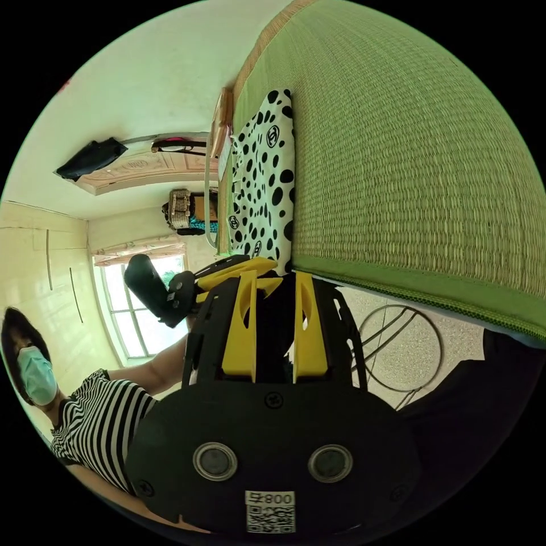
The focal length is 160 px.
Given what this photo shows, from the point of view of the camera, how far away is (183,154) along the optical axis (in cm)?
126.5

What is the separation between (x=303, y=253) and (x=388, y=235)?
0.138 metres

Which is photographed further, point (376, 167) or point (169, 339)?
point (169, 339)

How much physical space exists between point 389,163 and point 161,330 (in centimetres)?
456.5

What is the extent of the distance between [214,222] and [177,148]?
1625 millimetres

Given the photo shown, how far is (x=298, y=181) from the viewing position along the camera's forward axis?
24.3cm

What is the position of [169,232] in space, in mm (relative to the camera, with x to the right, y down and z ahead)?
(-2162, -895, 2747)

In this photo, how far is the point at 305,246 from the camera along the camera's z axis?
24.1 cm

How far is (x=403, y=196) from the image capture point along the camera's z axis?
3.98 inches

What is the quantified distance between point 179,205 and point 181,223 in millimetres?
317

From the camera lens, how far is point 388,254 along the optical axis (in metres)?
0.124

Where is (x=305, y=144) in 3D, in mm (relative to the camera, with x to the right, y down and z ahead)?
(50, -222, 210)

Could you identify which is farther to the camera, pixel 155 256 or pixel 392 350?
pixel 155 256

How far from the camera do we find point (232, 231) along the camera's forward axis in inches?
20.73

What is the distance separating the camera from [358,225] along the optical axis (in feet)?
0.496

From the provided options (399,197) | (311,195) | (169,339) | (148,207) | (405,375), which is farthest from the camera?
(169,339)

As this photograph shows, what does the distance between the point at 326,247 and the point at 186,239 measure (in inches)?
133.72

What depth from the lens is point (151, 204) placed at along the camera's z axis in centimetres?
232.3

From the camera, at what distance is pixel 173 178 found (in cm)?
172.6

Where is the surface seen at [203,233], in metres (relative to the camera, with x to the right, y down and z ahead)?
(-1.398, -0.840, 2.829)

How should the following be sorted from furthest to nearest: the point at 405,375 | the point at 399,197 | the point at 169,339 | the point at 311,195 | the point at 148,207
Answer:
the point at 169,339 > the point at 148,207 > the point at 405,375 > the point at 311,195 > the point at 399,197

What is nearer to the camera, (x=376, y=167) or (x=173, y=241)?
(x=376, y=167)

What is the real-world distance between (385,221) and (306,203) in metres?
0.134
